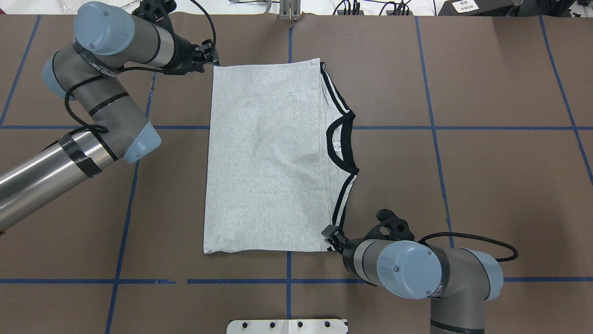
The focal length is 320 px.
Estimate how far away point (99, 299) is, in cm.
73.7
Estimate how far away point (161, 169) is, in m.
0.854
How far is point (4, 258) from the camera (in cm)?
76.4
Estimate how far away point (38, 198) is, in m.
0.512
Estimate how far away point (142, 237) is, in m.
0.790
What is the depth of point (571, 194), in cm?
84.7
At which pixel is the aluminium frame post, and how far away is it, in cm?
(289, 10), 99.1 cm
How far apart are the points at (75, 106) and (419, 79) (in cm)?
99.5
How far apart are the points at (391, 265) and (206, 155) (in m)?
0.584
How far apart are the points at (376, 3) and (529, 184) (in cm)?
80.8
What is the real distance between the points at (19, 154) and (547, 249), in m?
1.369
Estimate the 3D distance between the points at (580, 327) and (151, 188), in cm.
106.4
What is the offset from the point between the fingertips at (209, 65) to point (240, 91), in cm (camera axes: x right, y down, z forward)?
5.4, 3.7, 12.3
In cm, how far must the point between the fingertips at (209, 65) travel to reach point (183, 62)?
15.3
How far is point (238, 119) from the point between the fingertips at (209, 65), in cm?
16.3
